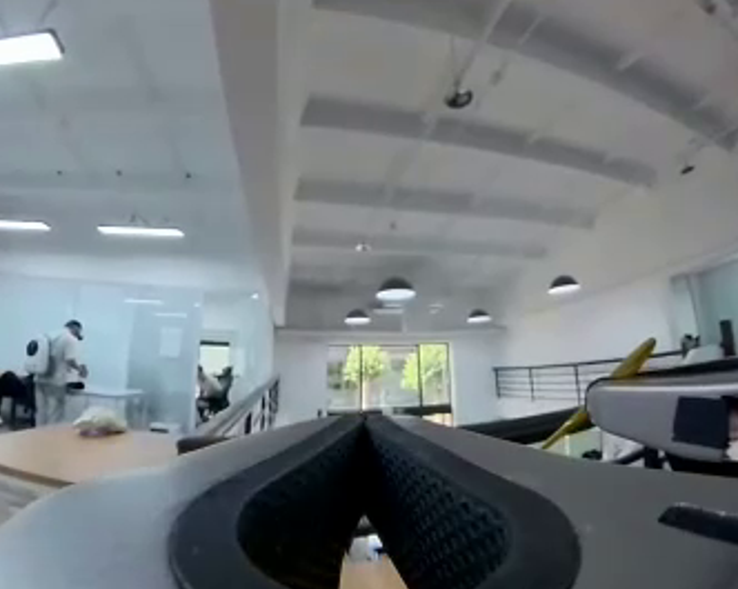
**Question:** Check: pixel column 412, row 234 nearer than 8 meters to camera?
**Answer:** Yes.

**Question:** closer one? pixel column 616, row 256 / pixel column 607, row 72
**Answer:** pixel column 607, row 72

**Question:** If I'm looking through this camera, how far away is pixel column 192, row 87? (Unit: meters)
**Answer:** 2.67

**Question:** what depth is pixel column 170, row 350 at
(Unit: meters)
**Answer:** 4.70

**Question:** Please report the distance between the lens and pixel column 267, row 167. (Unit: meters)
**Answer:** 1.61

